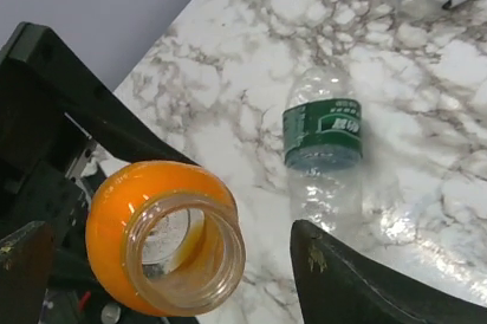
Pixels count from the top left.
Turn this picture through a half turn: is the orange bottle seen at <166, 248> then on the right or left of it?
Right
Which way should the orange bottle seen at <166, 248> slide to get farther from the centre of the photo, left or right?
Left
